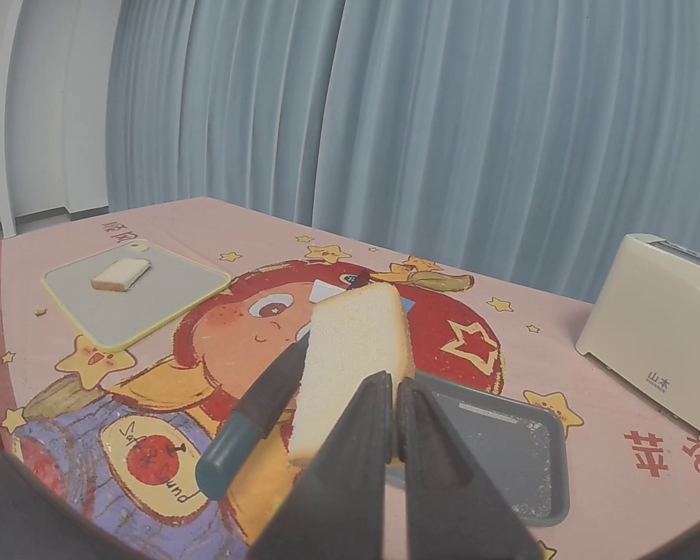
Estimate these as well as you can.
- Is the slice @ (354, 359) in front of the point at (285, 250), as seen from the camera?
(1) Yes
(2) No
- 1
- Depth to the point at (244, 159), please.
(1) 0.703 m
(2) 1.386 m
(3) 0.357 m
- 2
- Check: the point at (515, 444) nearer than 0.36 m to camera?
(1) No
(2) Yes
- 2
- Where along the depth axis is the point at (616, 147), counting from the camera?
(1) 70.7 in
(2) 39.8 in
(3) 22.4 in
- 3
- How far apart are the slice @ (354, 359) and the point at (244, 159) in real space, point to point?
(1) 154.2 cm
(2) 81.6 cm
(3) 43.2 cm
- 1
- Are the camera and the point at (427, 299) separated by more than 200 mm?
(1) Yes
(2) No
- 1
